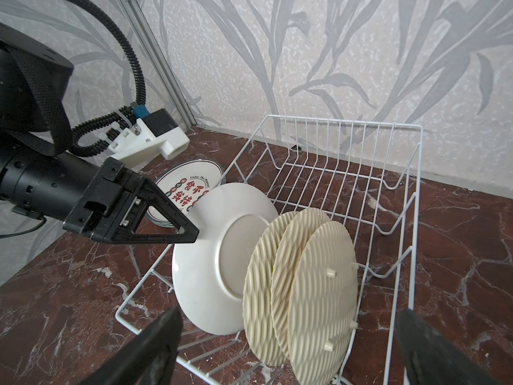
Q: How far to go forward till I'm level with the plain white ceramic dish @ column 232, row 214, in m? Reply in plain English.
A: Looking down the gripper's axis, the fingertips are behind the plain white ceramic dish @ column 232, row 214 by 0.194 m.
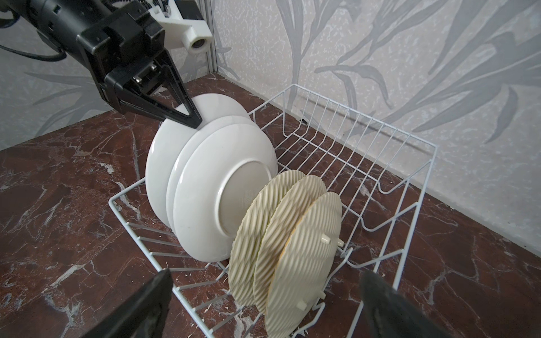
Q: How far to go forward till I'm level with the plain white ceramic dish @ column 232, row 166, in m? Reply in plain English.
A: Looking down the gripper's axis, the fingertips are behind the plain white ceramic dish @ column 232, row 166 by 0.165 m.
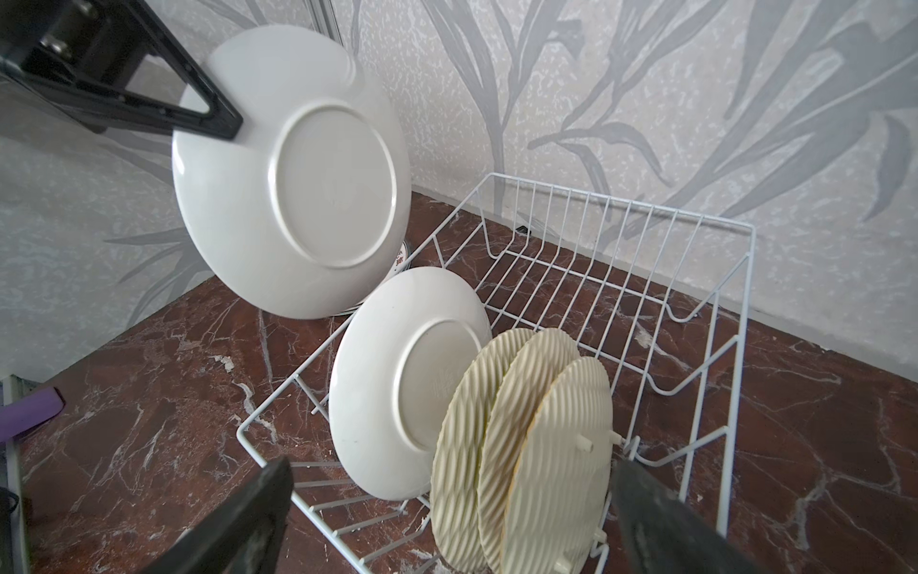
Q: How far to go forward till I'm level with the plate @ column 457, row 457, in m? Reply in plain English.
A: Looking down the gripper's axis, the fingertips are behind the plate @ column 457, row 457 by 0.078 m.
